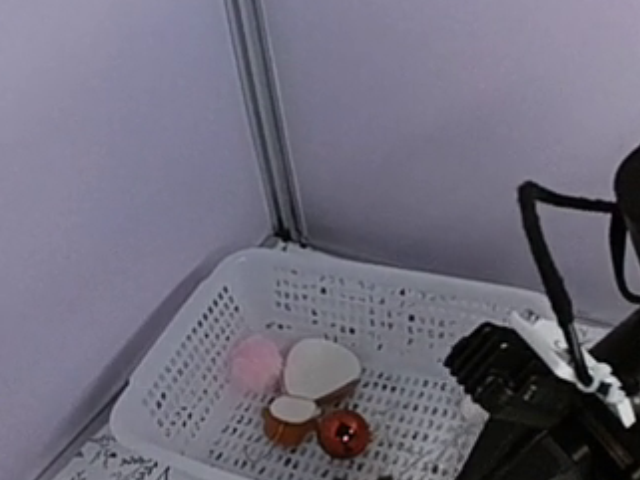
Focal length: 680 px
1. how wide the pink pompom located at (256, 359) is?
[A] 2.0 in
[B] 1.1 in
A
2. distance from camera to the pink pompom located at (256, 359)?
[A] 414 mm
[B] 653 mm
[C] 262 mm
B
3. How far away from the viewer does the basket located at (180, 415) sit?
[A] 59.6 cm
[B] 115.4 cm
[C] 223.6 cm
A
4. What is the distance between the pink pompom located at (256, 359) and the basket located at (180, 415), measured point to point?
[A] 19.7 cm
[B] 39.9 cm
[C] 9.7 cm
C
